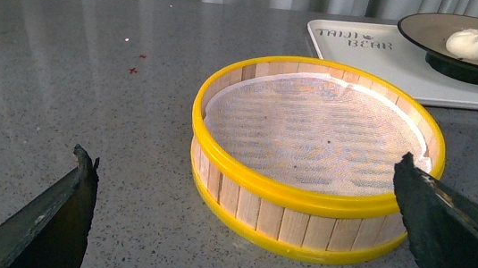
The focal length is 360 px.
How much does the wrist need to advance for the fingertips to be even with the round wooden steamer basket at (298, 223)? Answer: 94 millimetres
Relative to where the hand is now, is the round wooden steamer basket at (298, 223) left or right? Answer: right
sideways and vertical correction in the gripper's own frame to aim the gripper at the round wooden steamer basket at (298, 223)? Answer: right 53 millimetres, down 130 millimetres
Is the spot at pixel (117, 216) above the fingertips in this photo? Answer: no
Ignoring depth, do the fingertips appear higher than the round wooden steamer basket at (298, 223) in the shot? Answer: yes
